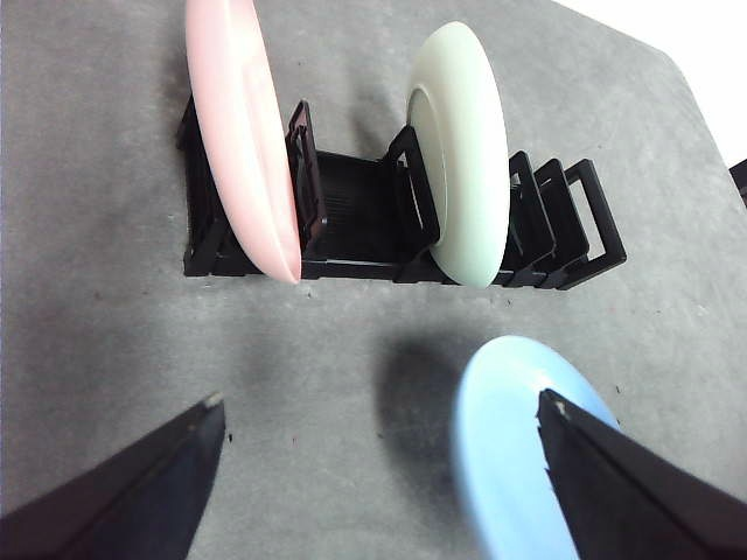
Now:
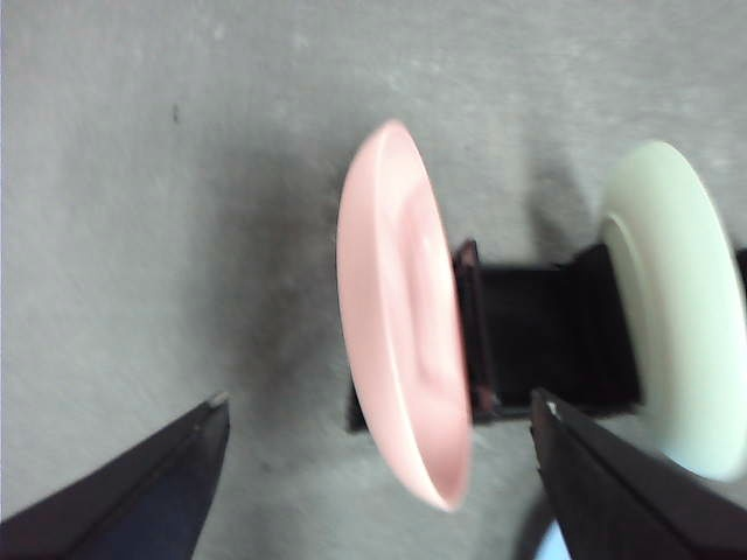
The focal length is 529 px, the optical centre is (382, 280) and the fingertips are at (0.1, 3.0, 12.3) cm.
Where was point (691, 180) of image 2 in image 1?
[474, 40]
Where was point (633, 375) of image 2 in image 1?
[431, 218]
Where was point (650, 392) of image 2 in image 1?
[443, 220]
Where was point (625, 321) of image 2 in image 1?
[426, 180]
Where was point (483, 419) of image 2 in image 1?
[312, 267]
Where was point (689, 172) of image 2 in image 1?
[472, 36]
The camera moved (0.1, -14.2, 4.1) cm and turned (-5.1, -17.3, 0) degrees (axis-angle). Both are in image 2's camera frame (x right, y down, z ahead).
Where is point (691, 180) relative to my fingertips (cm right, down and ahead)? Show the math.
In image 1: (474, 40)
Lens distortion: small
Corrected for the turn = (474, 40) rotated by (5.1, 17.3, 0) degrees = (663, -51)
Shift in y = -51 - 180 = -231 px
Pixels from centre = -51 - 280 = -331 px
Depth = (focal length * move down - pixels from centre * move ahead) / shift = (529 * (-14.2) - (-331) * 4.1) / (-231) = (-7511.8 - (-1357.1)) / (-231) = -6154.7 / (-231) = 26.6 cm
Right of the camera = (x - centre x) * depth / focal length = (691 - 382) * 26.6 / 529 = 15.5 cm
Down from the camera = (y - centre y) * depth / focal length = (180 - 280) * 26.6 / 529 = -5.0 cm
Offset = (right, down, depth) - fingertips = (15.5, -5.0, 26.6) - (0.1, 3.0, 12.3) = (15.4, -8.0, 14.3) cm
If I closed now, would that point be between the fingertips? no
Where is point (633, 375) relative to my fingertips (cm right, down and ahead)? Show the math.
In image 1: (431, 218)
Lens distortion: small
Corrected for the turn = (431, 218) rotated by (5.1, 17.3, 0) degrees = (604, 162)
Shift in y = 162 - 375 = -213 px
Pixels from centre = 162 - 280 = -118 px
Depth = (focal length * move down - pixels from centre * move ahead) / shift = (529 * (-14.2) - (-118) * 4.1) / (-213) = (-7511.8 - (-483.8)) / (-213) = -7028 / (-213) = 33.0 cm
Right of the camera ~ 15.5 cm
Down from the camera ~ 5.9 cm
Offset = (right, down, depth) - fingertips = (15.5, 5.9, 33.0) - (0.1, 3.0, 12.3) = (15.4, 2.9, 20.7) cm
If I closed now, would that point be between the fingertips? no
